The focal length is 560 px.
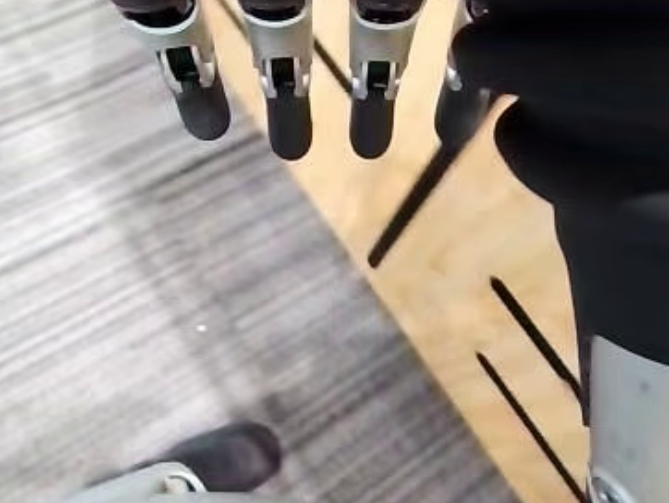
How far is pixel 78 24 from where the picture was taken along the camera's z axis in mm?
713

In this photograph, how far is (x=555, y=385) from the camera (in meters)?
0.401

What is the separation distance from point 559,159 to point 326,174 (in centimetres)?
48.6

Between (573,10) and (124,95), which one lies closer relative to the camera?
(573,10)

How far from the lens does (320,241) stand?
661 mm

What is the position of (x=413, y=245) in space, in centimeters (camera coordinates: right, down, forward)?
(6.7, -0.5, 47.3)

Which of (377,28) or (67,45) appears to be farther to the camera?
(67,45)

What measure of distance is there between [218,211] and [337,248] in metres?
0.144

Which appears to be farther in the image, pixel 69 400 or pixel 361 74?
pixel 69 400

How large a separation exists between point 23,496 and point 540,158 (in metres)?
0.603

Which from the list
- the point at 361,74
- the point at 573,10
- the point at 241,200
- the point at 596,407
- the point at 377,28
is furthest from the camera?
the point at 241,200

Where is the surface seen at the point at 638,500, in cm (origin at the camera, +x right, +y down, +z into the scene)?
(4.9, 4.0, 8.7)

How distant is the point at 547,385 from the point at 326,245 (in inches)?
12.65

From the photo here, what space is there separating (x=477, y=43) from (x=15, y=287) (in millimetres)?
631

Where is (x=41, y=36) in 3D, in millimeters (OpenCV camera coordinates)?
(-353, -258, 700)

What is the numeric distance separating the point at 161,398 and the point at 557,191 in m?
0.565

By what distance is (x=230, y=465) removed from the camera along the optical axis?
0.558 meters

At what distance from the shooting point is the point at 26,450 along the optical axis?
21.06 inches

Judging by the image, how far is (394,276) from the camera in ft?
1.751

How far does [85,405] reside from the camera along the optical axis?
1.831ft

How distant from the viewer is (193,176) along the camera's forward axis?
665 mm

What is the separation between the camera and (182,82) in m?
0.154

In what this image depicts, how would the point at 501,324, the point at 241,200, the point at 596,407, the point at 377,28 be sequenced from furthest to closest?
the point at 241,200
the point at 501,324
the point at 377,28
the point at 596,407
